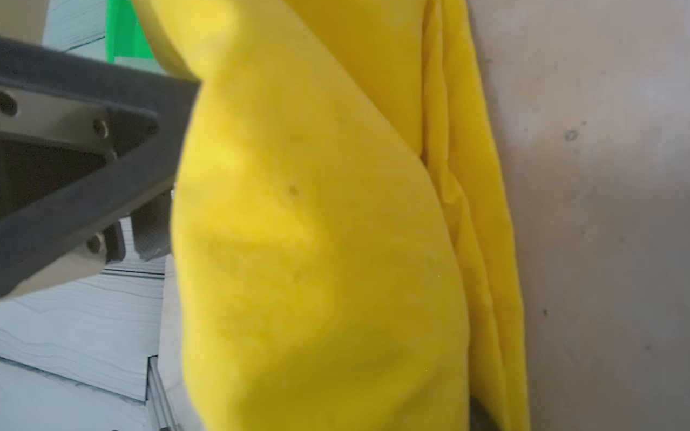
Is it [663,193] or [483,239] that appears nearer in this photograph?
[663,193]

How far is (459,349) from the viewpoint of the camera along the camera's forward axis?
0.253ft

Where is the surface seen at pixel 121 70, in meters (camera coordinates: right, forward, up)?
(-0.054, 0.090, 0.033)

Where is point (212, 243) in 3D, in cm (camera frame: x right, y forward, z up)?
(-2.5, 7.2, -0.5)

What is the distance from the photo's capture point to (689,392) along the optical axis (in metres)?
0.063

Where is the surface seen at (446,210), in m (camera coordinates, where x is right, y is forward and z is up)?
(0.027, 0.094, 0.001)

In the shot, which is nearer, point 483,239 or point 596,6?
point 596,6

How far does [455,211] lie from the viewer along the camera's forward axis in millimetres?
94

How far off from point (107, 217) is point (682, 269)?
0.405ft

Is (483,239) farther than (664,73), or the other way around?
(483,239)

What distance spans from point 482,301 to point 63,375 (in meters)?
0.759

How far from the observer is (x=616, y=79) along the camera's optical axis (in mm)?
70

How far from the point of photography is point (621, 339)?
2.85 inches

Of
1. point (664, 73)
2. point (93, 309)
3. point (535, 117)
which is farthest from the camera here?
point (93, 309)

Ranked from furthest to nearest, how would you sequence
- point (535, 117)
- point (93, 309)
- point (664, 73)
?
point (93, 309) > point (535, 117) > point (664, 73)

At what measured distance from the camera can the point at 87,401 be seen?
65.2 cm

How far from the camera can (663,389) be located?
2.63 inches

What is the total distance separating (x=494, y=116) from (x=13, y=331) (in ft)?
2.466

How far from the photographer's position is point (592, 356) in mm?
78

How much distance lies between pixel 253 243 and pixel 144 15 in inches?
2.62

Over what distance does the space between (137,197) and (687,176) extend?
0.385 feet

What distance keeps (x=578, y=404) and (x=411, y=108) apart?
2.96 inches

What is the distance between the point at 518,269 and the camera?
0.092 meters
